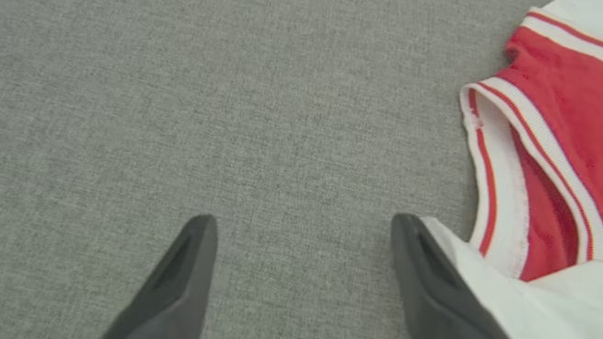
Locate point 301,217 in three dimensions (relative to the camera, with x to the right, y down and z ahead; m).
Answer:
(0.000, 0.019, 0.177)

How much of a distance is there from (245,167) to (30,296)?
0.091 m

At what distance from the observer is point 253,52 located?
21.6 centimetres

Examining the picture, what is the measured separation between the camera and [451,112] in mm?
217

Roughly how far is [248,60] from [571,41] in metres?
0.171

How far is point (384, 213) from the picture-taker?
0.605 ft

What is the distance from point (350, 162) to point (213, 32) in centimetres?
9.3

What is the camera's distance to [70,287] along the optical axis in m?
0.151

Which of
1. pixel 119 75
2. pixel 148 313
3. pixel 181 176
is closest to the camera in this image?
pixel 148 313

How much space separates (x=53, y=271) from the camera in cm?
15.2

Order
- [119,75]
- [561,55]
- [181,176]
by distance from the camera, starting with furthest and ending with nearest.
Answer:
[561,55]
[119,75]
[181,176]

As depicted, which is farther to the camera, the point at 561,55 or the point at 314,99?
the point at 561,55

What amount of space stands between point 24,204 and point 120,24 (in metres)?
0.098

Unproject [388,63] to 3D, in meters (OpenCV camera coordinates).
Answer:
(0.043, -0.053, 0.226)

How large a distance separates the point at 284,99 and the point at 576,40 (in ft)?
0.535

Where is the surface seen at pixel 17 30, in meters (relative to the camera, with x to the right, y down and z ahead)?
(-0.131, -0.064, 0.204)

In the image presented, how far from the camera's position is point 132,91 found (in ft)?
0.638

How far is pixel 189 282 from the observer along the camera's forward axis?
0.267ft

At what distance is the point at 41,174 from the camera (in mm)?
170

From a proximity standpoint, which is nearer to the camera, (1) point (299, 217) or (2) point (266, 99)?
(1) point (299, 217)

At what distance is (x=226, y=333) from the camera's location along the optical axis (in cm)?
15.2

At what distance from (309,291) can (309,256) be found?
14 millimetres

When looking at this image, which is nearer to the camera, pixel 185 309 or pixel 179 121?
pixel 185 309
